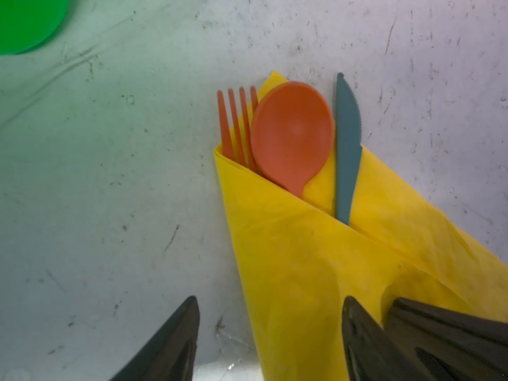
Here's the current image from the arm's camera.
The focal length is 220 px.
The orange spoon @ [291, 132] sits 7.6 centimetres from the gripper's fingertips.
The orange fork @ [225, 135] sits 8.0 centimetres from the gripper's fingertips.
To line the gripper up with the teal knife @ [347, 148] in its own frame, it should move 4.1 centimetres right and 5.4 centimetres up.
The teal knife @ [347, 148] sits 8.3 centimetres from the gripper's fingertips.
